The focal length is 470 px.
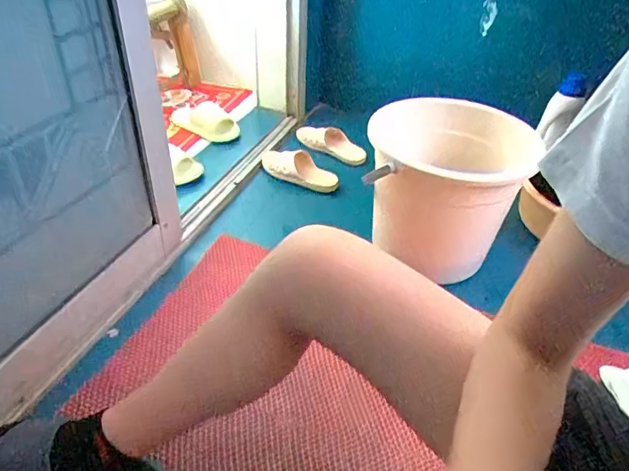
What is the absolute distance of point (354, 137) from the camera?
4.360 feet

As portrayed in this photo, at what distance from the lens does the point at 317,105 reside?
1.33m

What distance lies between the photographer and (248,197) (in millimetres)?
1120

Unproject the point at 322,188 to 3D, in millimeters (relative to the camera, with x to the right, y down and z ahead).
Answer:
(21, -120, 1214)

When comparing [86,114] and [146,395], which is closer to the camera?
[146,395]

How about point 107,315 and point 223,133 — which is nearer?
point 107,315

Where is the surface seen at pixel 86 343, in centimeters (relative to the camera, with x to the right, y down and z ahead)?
(-36.6, 17.4, 76.2)

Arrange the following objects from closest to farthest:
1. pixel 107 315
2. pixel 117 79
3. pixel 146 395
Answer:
1. pixel 146 395
2. pixel 117 79
3. pixel 107 315

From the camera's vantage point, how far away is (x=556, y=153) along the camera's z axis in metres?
0.29

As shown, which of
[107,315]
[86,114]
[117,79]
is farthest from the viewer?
[107,315]

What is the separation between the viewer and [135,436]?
543 millimetres

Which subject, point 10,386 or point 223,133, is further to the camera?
point 223,133

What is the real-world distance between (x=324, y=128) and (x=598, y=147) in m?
1.09

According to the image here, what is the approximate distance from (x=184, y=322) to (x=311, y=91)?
0.76 m

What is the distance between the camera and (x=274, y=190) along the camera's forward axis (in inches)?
45.56

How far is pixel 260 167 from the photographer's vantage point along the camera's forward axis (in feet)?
4.02

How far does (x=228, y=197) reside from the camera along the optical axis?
1.11 metres

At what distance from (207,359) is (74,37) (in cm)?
38.7

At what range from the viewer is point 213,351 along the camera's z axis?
52.9 centimetres

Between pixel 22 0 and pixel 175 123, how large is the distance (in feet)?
2.58

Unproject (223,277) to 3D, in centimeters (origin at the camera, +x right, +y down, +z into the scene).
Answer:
(-17.2, 7.9, 89.2)

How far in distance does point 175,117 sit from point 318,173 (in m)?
0.44

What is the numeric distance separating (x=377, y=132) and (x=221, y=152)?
1.673 ft
